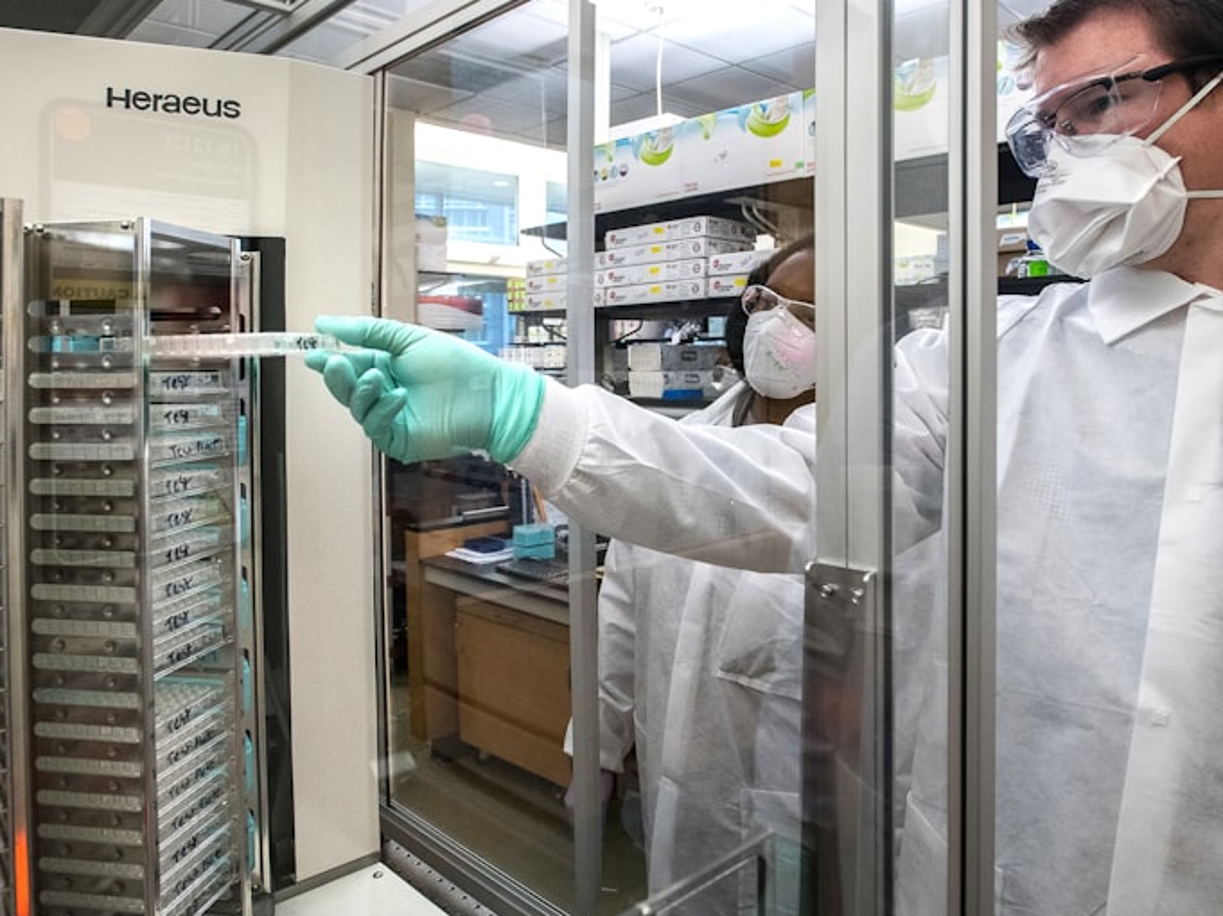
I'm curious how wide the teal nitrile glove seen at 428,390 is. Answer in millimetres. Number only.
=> 96
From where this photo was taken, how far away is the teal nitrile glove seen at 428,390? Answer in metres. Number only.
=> 0.763
